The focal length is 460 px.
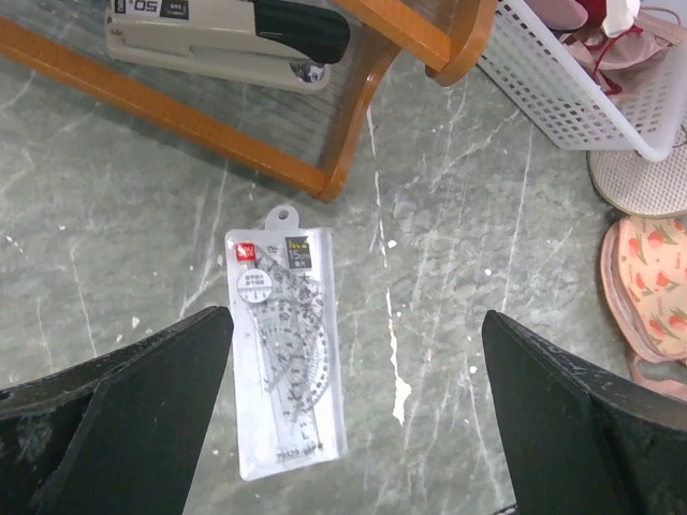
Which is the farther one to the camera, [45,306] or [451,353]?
[451,353]

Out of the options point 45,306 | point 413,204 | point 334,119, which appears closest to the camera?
point 45,306

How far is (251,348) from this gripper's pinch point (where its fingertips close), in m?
0.20

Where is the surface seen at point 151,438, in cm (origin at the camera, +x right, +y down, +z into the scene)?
(-4.0, 3.8, 10.0)

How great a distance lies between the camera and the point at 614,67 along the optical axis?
449 millimetres

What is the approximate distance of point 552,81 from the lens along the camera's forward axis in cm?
41.4

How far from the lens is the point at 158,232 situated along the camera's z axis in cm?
31.8

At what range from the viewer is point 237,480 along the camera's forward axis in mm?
322

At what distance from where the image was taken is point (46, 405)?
74 millimetres

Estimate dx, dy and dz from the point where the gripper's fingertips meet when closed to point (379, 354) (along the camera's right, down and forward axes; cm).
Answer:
(2.6, 6.2, 23.2)

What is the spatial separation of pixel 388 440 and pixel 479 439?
0.325 feet

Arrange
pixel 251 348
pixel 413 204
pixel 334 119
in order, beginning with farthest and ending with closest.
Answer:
pixel 413 204 → pixel 334 119 → pixel 251 348

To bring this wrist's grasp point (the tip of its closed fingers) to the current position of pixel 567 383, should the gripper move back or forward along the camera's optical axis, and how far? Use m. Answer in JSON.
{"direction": "back", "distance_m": 0.067}

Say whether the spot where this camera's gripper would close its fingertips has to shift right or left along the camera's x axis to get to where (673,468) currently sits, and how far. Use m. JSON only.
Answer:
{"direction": "right", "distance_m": 0.035}

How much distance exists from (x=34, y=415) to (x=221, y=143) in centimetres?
27.2

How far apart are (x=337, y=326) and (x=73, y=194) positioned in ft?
0.66

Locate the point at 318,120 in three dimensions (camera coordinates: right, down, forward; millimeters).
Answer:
(-20, -110, 376)

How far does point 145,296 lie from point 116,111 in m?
0.12

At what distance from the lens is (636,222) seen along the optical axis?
1.690 ft

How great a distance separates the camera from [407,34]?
226 millimetres

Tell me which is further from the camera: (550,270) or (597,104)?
(550,270)

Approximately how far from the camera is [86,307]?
11.59 inches

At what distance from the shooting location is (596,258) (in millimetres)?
524

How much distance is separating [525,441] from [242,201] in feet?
0.92

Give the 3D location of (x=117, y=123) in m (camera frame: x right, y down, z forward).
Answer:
(-0.148, -0.088, 0.314)

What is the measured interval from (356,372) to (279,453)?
0.272ft

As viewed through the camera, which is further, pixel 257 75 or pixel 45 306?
pixel 257 75
